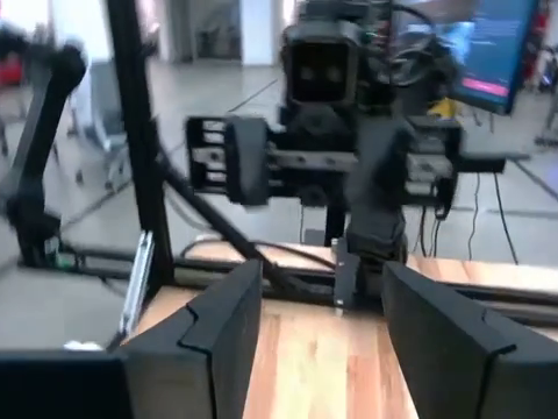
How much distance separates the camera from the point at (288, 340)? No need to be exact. ~55 centimeters
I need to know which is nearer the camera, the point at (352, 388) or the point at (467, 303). The point at (467, 303)
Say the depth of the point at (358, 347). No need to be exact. ~54 centimeters
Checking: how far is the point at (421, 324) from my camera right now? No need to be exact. ~8 centimeters
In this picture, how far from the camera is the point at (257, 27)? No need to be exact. ~577 centimeters
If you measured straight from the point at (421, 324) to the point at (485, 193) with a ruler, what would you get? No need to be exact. ~350 centimeters
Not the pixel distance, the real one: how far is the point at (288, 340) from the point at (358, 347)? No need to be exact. ~10 centimeters
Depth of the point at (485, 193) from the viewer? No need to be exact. ~313 centimeters
